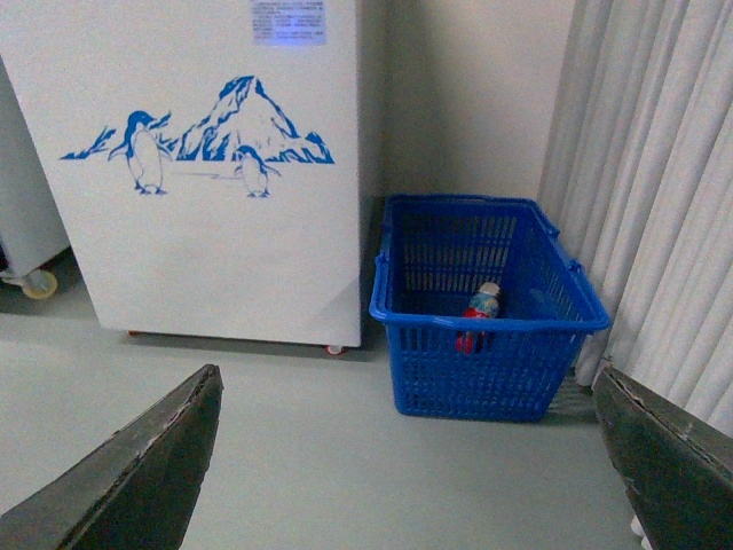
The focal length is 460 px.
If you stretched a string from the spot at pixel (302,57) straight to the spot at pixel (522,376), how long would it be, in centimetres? 56.8
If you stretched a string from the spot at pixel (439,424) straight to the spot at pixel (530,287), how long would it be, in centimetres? 33.3
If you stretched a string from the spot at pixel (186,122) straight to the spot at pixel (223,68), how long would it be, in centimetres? 9.9
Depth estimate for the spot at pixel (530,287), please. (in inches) 35.6
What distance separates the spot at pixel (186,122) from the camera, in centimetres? 65.5
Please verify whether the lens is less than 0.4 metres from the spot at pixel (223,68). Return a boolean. False
